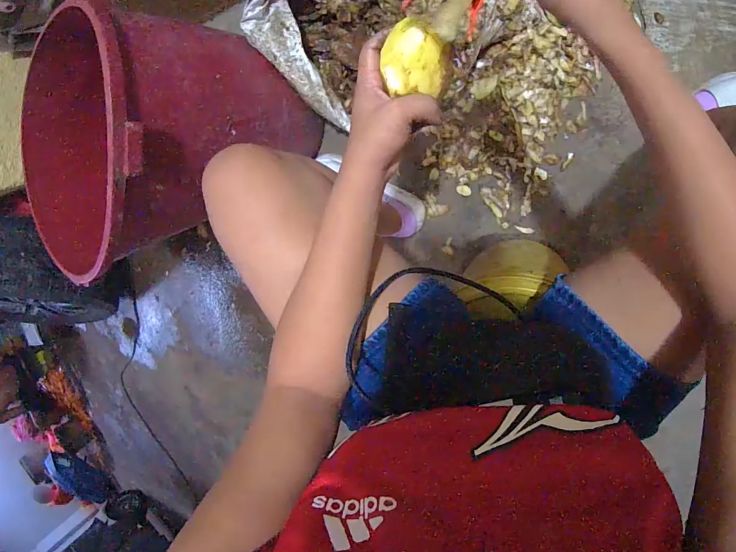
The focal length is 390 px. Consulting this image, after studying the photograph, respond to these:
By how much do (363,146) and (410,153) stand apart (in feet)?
1.56

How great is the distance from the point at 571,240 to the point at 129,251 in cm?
138.8

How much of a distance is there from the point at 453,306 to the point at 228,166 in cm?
27.8

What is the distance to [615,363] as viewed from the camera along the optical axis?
28.5 centimetres

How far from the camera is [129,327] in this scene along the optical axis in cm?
136.1

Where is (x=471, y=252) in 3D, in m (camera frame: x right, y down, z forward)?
(0.212, -0.048, 0.769)

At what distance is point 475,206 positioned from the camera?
0.73 metres

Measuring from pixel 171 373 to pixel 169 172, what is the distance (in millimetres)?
792

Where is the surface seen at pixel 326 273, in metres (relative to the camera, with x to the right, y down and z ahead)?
(-0.035, -0.002, 0.327)

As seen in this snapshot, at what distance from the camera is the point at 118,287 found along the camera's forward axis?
1.31m

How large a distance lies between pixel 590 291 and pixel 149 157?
1265 millimetres

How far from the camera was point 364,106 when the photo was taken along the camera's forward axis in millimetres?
303

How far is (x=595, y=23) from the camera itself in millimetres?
163

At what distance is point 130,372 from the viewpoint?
150.1 centimetres

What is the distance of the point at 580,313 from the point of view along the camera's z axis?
0.33 metres

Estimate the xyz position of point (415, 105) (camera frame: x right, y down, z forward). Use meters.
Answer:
(0.037, -0.134, 0.281)

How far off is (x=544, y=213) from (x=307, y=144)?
1.552ft

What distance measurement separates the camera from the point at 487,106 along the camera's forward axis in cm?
63.6
